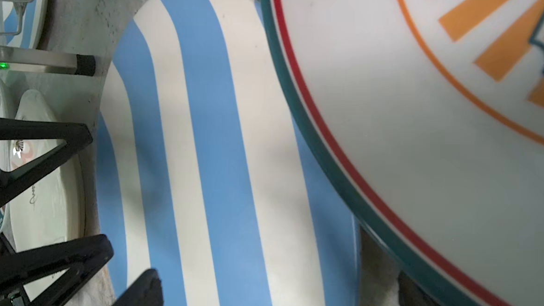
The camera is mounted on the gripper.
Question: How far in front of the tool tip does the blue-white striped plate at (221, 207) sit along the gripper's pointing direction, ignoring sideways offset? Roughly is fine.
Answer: ~5 cm

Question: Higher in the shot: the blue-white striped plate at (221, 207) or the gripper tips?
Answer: The blue-white striped plate at (221, 207)

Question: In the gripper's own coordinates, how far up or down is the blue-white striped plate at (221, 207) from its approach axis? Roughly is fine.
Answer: 2 cm down

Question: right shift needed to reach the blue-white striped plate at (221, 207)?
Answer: No

